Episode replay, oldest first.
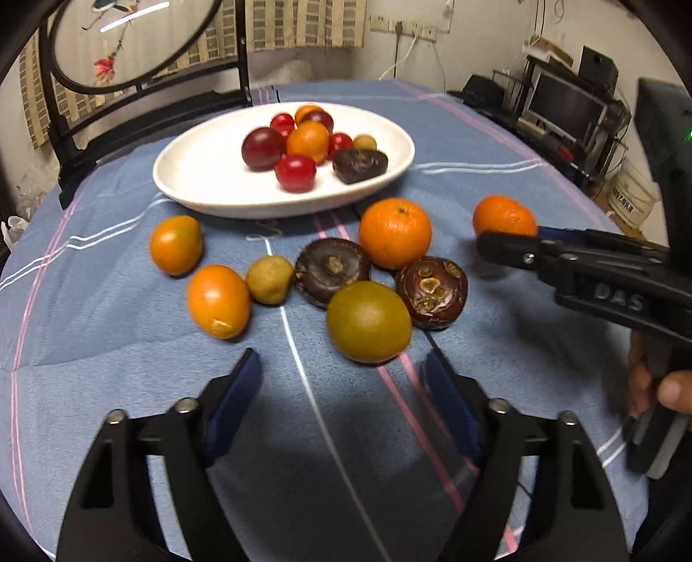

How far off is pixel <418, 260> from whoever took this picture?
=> about 14.8 cm
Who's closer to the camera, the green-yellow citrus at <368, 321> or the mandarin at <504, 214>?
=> the green-yellow citrus
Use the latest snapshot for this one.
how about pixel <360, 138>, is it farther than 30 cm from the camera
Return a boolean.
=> false
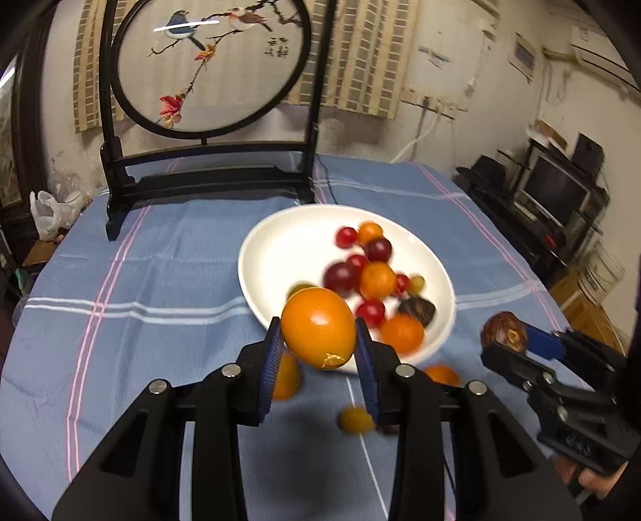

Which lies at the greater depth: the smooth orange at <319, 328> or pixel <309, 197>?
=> pixel <309, 197>
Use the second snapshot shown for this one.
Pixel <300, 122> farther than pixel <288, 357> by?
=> about 74.2 cm
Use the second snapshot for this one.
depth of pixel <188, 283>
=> about 26.1 cm
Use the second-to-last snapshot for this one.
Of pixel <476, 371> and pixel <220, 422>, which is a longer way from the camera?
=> pixel <476, 371>
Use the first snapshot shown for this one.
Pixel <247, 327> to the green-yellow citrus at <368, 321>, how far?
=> about 7.0 cm
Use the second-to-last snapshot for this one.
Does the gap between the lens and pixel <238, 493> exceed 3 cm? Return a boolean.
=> true
